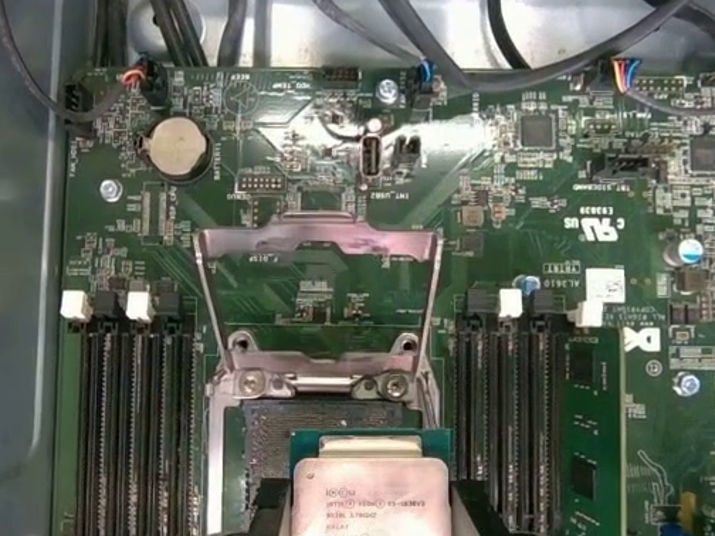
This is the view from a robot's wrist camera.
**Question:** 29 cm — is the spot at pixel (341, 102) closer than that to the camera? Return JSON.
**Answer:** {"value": true}

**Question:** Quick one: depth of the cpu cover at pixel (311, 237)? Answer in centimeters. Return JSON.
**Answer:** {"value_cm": 19.1}

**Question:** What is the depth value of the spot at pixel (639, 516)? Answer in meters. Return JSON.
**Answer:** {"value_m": 0.185}

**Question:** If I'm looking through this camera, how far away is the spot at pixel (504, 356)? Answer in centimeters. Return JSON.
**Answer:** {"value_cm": 18.4}

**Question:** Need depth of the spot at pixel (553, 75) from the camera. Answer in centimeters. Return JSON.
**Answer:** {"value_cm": 19.1}

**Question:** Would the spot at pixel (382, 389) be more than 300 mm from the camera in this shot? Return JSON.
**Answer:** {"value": false}

